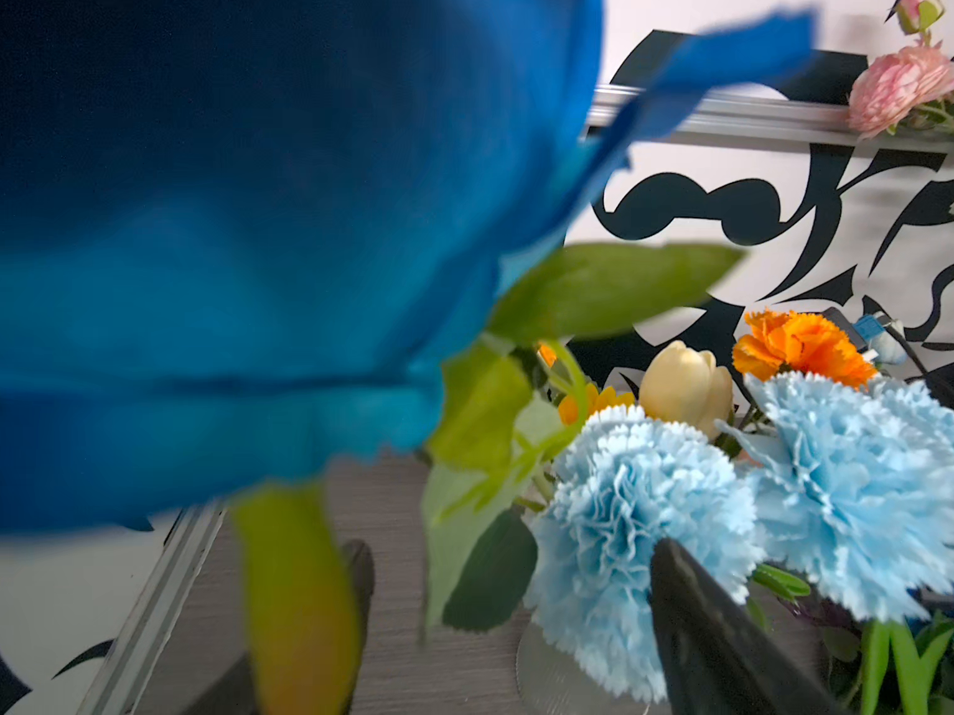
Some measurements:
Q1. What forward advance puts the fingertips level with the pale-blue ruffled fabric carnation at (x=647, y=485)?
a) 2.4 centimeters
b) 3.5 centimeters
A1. a

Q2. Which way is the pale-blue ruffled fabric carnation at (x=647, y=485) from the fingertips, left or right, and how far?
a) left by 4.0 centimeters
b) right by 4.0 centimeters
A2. b

